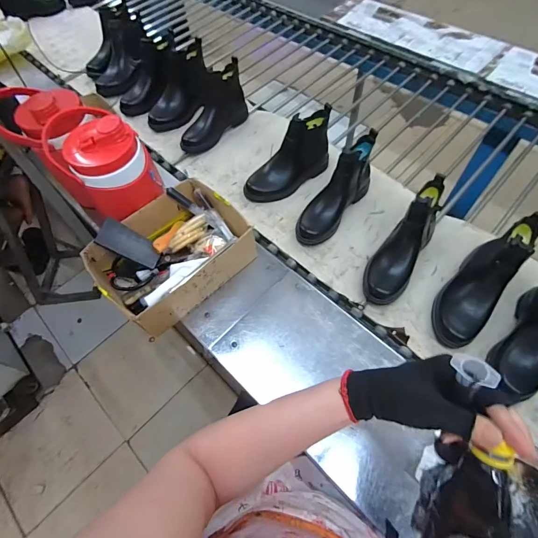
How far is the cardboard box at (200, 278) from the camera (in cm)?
67.2
